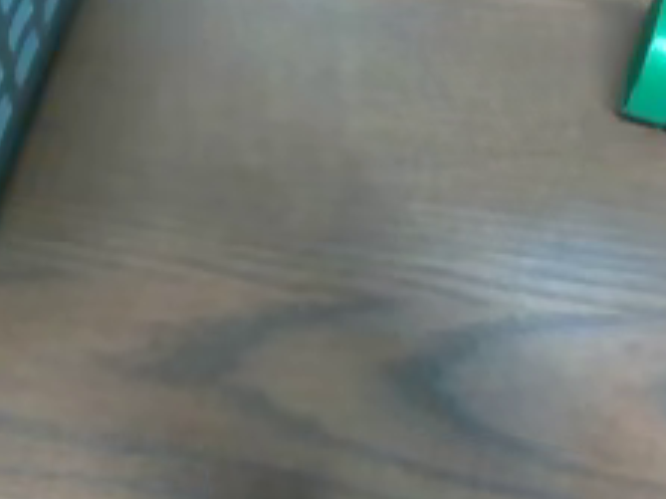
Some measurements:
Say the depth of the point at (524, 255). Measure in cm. 43.8cm
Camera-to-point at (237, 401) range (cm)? 40.3cm
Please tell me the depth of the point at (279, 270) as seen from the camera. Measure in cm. 43.2cm
